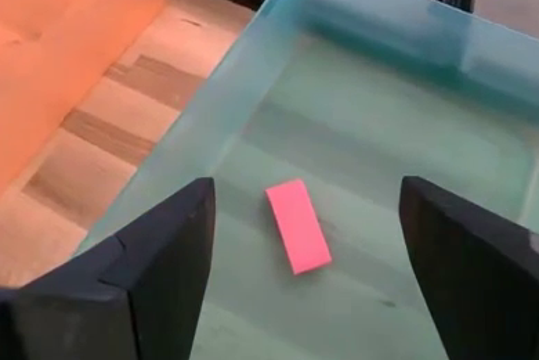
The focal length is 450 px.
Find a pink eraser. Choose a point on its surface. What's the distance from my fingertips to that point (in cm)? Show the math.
Where the fingertips would meet: pixel (314, 195), depth ≈ 10.9 cm
Pink eraser: pixel (307, 248), depth ≈ 23.5 cm
Forward = object depth - fingertip depth = 23.5 - 10.9 = 12.6 cm
Right of the fingertips ≈ 0.9 cm
Down from the fingertips ≈ 4.9 cm
Total distance = √(forward² + right² + down²) = √(12.6² + 0.9² + 4.9²) = 13.5 cm
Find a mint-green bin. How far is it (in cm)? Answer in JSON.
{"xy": [371, 89], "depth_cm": 29.4}
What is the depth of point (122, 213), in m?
0.19
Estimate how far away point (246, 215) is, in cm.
25.3
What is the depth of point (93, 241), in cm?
18.0
